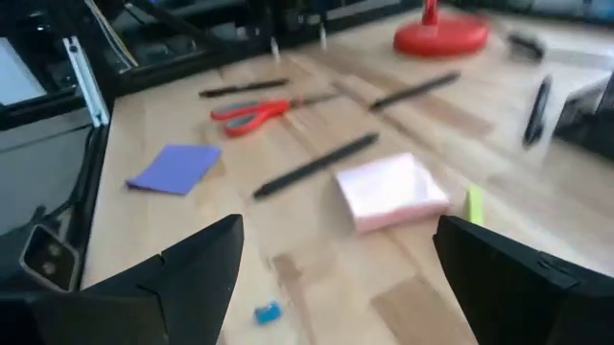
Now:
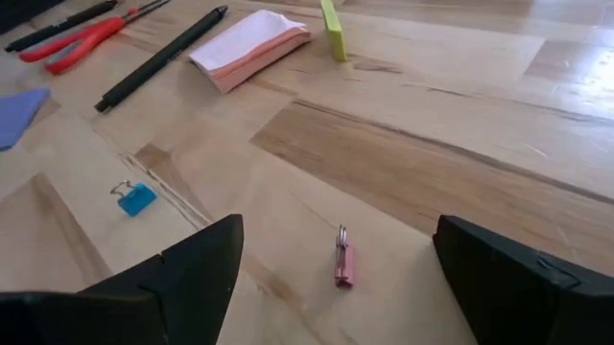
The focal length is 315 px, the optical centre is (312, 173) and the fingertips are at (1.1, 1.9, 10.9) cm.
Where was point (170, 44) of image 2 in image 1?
[325, 157]
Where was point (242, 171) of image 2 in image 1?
[357, 330]
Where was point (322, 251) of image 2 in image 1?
out of view
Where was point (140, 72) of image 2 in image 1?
[294, 174]
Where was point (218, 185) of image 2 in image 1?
[334, 333]
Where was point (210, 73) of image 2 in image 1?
[356, 217]
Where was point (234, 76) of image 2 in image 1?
[373, 224]
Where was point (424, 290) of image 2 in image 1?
out of view
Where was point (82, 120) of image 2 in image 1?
[238, 197]
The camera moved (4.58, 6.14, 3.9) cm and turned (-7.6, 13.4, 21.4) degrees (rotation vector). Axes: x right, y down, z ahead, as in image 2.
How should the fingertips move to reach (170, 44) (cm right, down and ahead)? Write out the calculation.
Same point in image 1: (325, 157)
Lens distortion: small
Corrected for the turn = (325, 157) rotated by (7.6, -13.4, -21.4) degrees = (237, 125)
Disparity in y = 125 − 44 = 81 px
Pixels from centre = 125 − 173 = -48 px
Depth = (focal length × move down − pixels from centre × move ahead) ÷ disparity = (315 × 6.14 − (-48) × 3.9) ÷ 81 = (1934.1 − (-187.2)) ÷ 81 = 2121.3 ÷ 81 = 26.2 cm
Right of the camera ≈ -12.0 cm
Down from the camera ≈ -10.9 cm
From the fingertips = (right, down, depth) − fingertips = (-12.0, -10.9, 26.2) − (1.1, 1.9, 10.9) = (-13.1, -12.8, 15.3) cm
Between the fingers? no
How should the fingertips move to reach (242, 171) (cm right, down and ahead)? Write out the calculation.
Same point in image 1: (357, 330)
Lens distortion: small
Corrected for the turn = (357, 330) rotated by (7.6, -13.4, -21.4) degrees = (327, 267)
Disparity in y = 267 − 171 = 96 px
Pixels from centre = 267 − 173 = 94 px
Depth = (focal length × move down − pixels from centre × move ahead) ÷ disparity = (315 × 6.14 − 94 × 3.9) ÷ 96 = (1934.1 − 366.6) ÷ 96 = 1567.5 ÷ 96 = 16.3 cm
Right of the camera = (x − centre x) × depth ÷ focal length = (242 − 312) × 16.3 ÷ 315 = -3.6 cm
Down from the camera = (y − centre y) × depth ÷ focal length = (171 − 173) × 16.3 ÷ 315 = -0.1 cm
From the fingertips = (right, down, depth) − fingertips = (-3.6, -0.1, 16.3) − (1.1, 1.9, 10.9) = (-4.7, -2.0, 5.4) cm
Between the fingers? no
